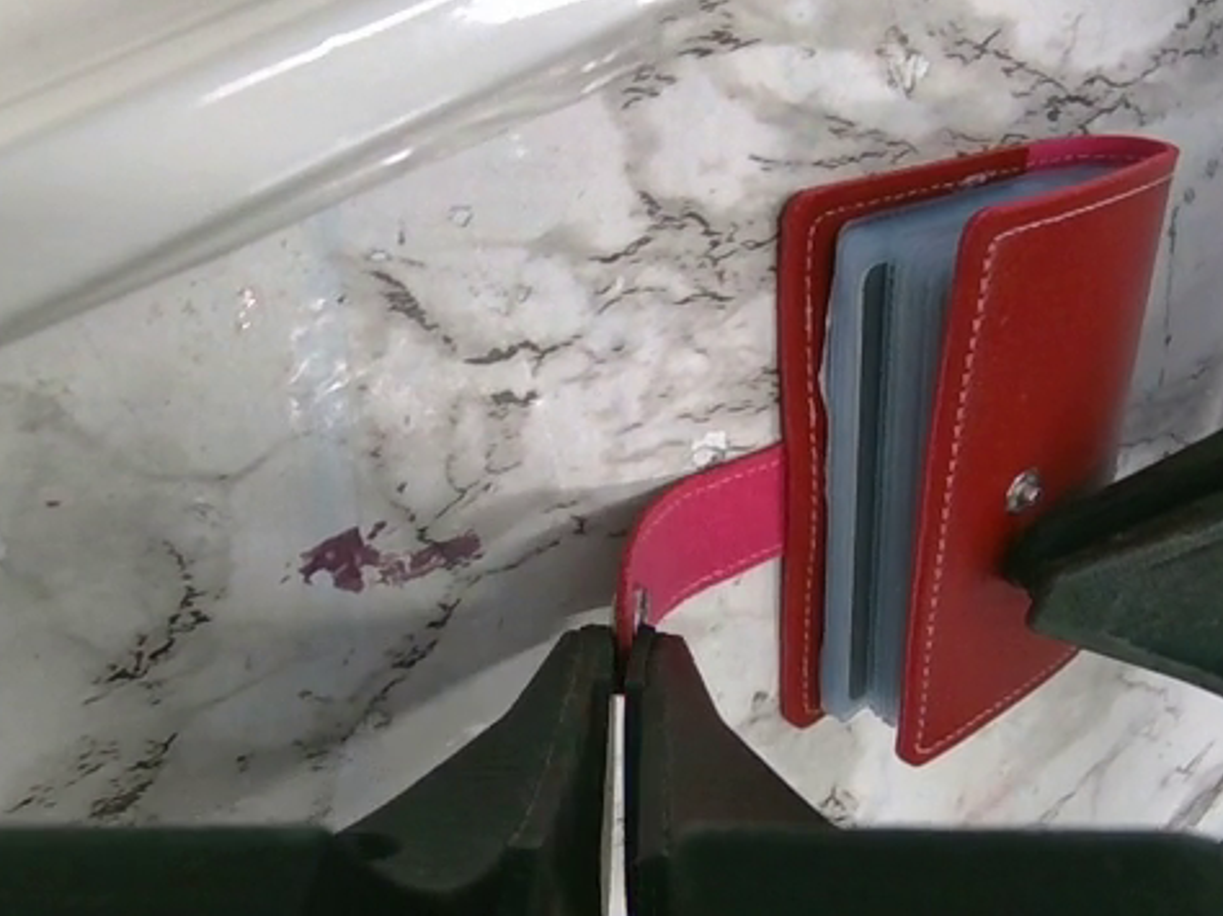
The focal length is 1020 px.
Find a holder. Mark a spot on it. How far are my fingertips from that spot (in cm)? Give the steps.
Where the fingertips would meet: pixel (626, 657), depth ≈ 14.9 cm
Holder: pixel (1051, 414), depth ≈ 17.0 cm
Forward = object depth − fingertip depth = 17.0 − 14.9 = 2.1 cm
Right of the fingertips ≈ 7.1 cm
Down from the fingertips ≈ -3.8 cm
Straight-line distance = √(forward² + right² + down²) = √(2.1² + 7.1² + (-3.8)²) = 8.3 cm
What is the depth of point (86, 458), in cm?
11.0
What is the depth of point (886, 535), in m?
0.177
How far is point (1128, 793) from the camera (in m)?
0.332
